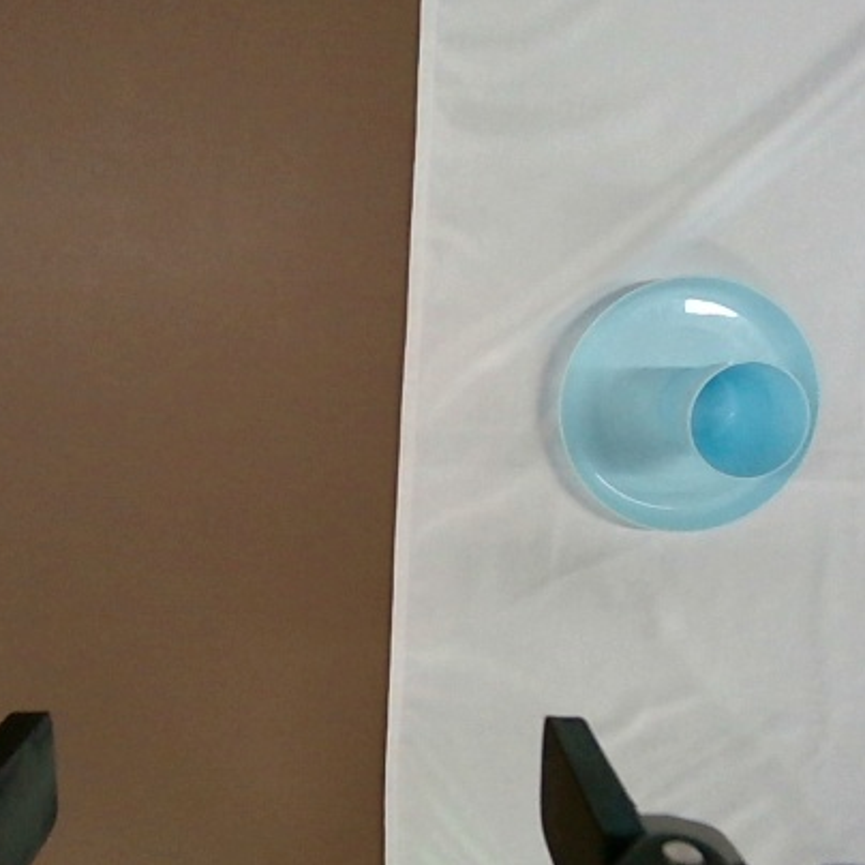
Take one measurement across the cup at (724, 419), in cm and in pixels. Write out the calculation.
Actual size ≈ 13.3 cm
Endpoints: (602, 419), (810, 419)
Size in the image = 810 - 602 = 208 px
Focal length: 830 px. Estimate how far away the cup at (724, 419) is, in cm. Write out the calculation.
Depth = focal length × actual size / size in the image = 830 × 13.3 / 208 = 53.1 cm
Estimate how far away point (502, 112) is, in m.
0.57
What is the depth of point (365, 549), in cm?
62.9
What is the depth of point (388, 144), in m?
0.58
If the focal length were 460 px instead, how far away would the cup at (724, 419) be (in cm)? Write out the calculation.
Depth = focal length × actual size / size in the image = 460 × 13.3 / 208 = 29.4 cm
